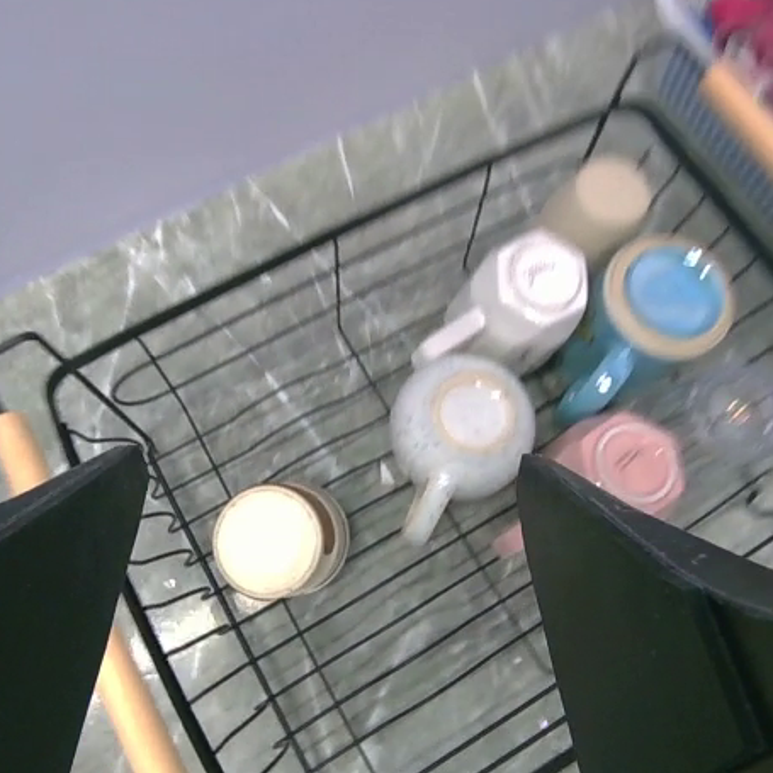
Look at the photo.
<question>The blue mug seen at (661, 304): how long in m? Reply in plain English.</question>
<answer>The length of the blue mug seen at (661, 304) is about 0.115 m.</answer>
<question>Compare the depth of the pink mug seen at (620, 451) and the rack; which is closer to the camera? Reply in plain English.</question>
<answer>Between the pink mug seen at (620, 451) and the rack, the one closer to the camera is the pink mug.</answer>
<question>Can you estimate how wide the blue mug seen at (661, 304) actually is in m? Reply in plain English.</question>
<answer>The blue mug seen at (661, 304) has a width of 0.076 m.</answer>
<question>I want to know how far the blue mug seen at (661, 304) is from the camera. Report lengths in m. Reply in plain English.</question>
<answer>The blue mug seen at (661, 304) lies at roughly 0.410 m from the camera.</answer>
